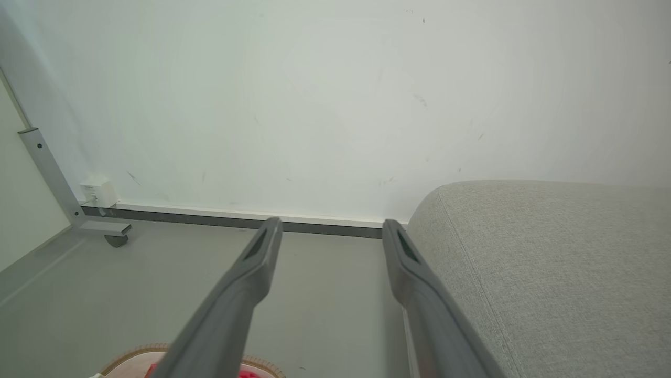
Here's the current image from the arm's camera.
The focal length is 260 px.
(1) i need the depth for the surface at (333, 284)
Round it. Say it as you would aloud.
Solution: Twenty-seven inches.
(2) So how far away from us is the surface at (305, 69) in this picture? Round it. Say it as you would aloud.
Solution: Twenty-four inches.
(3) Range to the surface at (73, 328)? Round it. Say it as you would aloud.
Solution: Twenty-two inches.
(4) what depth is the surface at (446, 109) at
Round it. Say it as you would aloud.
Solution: Twenty-four inches.
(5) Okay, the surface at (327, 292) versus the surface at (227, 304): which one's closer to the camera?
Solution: The surface at (227, 304).
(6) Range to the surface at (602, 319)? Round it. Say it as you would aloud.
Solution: Eight inches.
